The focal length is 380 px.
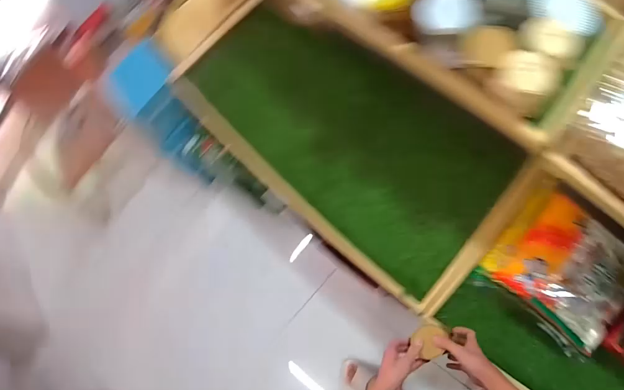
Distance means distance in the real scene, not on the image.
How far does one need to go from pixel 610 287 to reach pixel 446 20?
0.685 m

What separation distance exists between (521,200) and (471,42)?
494 millimetres

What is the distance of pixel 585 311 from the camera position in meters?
0.679

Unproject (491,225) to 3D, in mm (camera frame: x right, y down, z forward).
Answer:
(426, 76, 839)

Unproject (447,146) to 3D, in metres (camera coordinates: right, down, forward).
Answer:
(0.355, -0.130, 0.956)

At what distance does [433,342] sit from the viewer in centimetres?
68.0

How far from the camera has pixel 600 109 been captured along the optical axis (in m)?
0.436

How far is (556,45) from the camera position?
42.3cm

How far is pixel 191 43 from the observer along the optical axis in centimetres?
141.8

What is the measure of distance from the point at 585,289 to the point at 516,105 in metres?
0.504

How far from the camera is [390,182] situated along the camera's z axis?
982 millimetres

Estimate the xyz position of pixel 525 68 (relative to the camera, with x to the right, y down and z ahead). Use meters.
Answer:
(0.287, -0.178, 0.445)

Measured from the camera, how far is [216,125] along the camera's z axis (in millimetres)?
1307

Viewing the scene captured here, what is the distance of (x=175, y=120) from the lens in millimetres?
1434

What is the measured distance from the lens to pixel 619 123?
16.44 inches
